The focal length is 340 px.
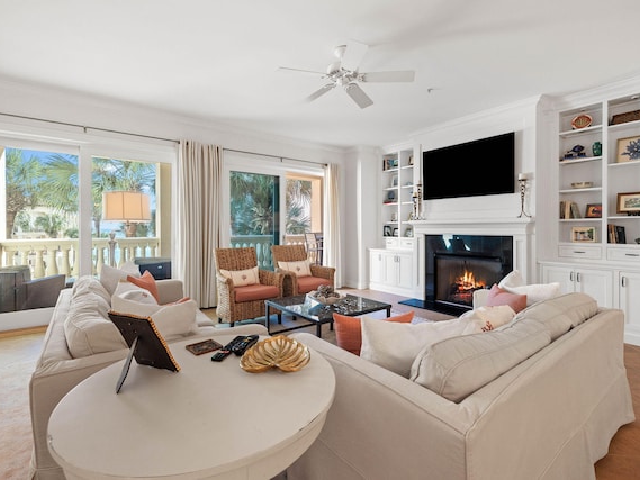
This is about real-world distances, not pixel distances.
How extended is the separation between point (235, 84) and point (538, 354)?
11.7 ft

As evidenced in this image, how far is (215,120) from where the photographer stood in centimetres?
481

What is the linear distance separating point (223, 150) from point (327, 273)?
2.37m

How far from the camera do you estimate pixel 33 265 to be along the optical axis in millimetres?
4030

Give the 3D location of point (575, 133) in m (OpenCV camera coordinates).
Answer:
(2.99, -1.25, 3.94)

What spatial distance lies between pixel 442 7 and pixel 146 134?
12.3 feet

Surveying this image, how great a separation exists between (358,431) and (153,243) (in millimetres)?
4378

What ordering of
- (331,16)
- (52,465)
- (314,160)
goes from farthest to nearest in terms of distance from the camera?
(314,160)
(331,16)
(52,465)

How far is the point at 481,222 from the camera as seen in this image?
4386mm

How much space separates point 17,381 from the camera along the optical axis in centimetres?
266

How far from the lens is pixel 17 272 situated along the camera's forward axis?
3907 mm

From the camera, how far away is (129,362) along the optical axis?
1085mm

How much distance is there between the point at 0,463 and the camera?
1756 millimetres

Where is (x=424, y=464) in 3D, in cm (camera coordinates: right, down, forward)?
(28, 60, 91)

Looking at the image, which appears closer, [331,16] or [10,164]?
[331,16]

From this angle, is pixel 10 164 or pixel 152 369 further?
pixel 10 164

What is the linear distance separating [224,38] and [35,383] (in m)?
2.58

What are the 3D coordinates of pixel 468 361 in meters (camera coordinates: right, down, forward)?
(0.46, 0.38, 1.05)

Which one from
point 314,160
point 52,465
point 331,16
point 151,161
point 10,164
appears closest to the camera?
point 52,465

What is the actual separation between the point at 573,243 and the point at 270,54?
3839 mm

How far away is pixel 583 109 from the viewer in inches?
154

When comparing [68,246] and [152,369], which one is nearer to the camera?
[152,369]

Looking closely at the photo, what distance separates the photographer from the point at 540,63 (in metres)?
3.10
